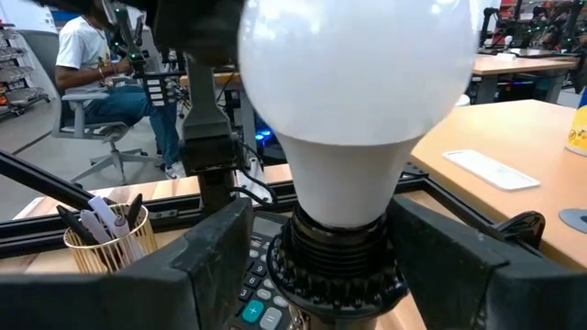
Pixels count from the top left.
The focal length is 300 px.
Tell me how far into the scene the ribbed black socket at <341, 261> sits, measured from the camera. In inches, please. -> around 3.7 inches
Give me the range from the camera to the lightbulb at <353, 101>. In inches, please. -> around 2.4 inches
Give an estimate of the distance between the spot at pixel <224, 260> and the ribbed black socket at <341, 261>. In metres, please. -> around 0.040 metres
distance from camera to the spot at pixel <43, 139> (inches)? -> around 122.0 inches
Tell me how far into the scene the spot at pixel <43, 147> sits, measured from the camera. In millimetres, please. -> around 2905 millimetres
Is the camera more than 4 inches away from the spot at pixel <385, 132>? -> no
